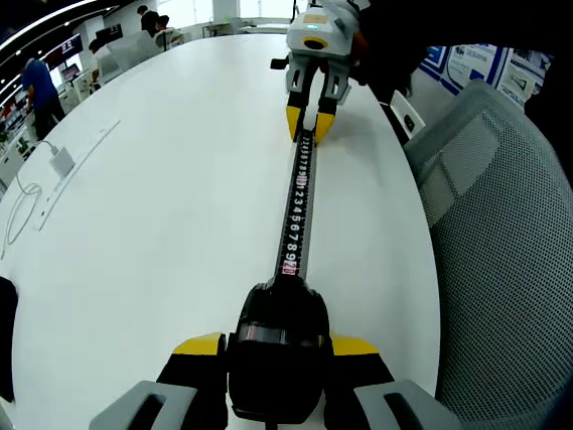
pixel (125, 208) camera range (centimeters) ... 21.1
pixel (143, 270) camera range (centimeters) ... 17.1
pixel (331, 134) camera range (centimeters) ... 30.9
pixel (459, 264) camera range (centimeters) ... 19.0
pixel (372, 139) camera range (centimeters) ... 31.4
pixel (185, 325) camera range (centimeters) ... 14.7
